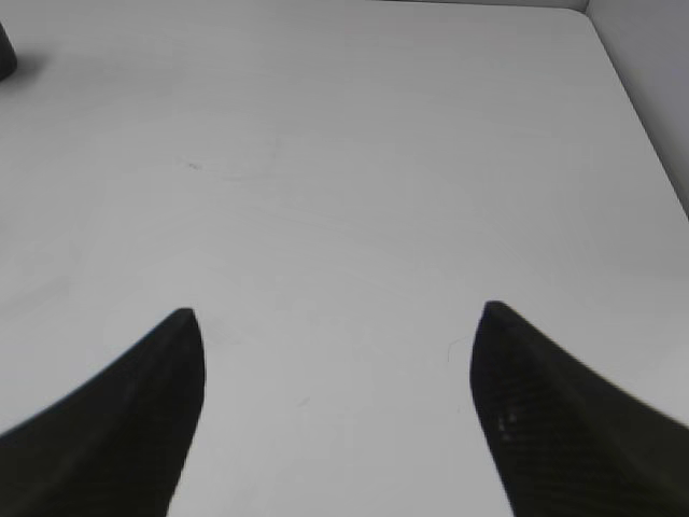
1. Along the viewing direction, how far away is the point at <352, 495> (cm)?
It's about 28.9 cm away.
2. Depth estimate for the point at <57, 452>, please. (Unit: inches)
Depth: 2.6 in.
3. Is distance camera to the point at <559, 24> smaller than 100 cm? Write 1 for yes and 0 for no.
1
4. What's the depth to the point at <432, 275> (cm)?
Looks like 38.1 cm.
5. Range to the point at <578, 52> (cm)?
Around 56.6 cm.
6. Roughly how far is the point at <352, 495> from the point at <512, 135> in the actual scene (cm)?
They're about 33.5 cm apart.
